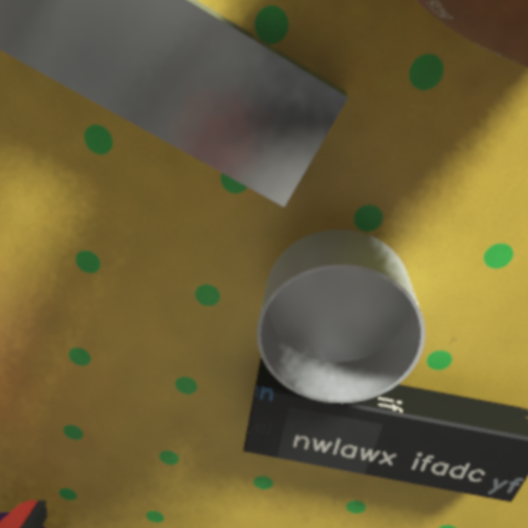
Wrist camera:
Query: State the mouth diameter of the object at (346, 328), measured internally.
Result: 4.4 cm.
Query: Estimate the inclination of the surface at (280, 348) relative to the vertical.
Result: 2 deg.
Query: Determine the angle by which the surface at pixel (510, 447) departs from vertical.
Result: 90 deg.
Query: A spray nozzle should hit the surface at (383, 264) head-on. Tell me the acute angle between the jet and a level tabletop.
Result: 0 deg.
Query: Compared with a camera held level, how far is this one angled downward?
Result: 64 deg.
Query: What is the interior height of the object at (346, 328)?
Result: 1.8 cm.
